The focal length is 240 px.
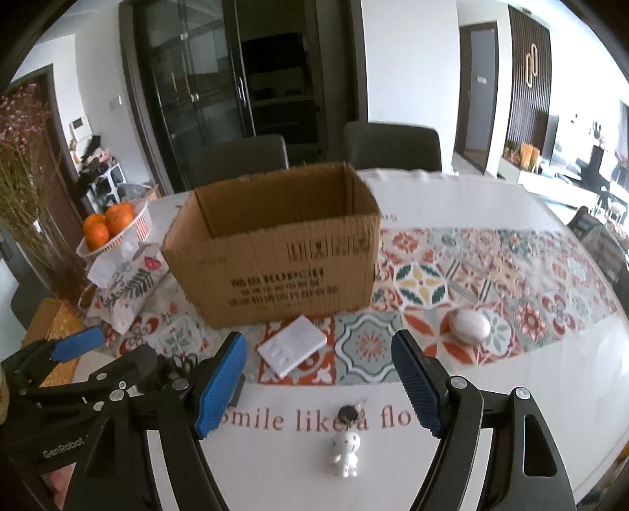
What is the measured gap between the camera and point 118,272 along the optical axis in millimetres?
328

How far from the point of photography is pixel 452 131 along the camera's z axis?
1.210 metres

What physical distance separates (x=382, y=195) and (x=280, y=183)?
310mm

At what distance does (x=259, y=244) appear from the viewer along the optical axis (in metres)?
0.223

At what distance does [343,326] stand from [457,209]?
1.329ft

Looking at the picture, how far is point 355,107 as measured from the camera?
1271mm

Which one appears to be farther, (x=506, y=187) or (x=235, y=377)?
(x=506, y=187)

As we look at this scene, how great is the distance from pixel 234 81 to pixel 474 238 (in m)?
1.553

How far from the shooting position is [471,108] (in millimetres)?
2405

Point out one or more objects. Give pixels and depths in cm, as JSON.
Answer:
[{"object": "black ball", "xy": [348, 412], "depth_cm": 22.4}, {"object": "small white figure keychain", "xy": [348, 452], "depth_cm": 18.2}, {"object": "open cardboard box", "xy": [275, 267], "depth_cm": 24.7}, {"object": "white power strip", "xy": [293, 349], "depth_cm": 27.4}]

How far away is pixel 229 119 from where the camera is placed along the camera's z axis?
1299 millimetres

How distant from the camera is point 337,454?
0.597 ft

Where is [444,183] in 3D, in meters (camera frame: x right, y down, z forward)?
(0.358, -0.246, 0.588)

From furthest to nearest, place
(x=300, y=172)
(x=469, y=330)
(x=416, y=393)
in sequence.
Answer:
1. (x=300, y=172)
2. (x=469, y=330)
3. (x=416, y=393)

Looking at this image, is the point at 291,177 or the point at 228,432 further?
the point at 291,177

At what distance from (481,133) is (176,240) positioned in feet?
12.375

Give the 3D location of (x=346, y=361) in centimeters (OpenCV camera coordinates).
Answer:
(3.3, 10.8, 27.6)

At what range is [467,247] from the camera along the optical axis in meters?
0.397
